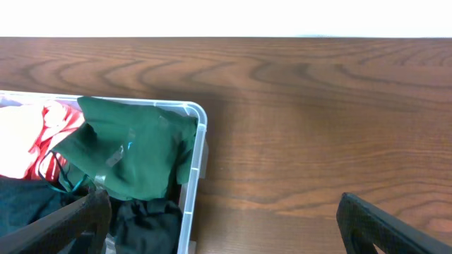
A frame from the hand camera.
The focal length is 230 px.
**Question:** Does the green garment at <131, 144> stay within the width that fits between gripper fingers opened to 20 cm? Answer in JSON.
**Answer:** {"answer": true}

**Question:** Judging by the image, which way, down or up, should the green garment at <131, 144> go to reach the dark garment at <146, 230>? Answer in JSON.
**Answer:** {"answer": "down"}

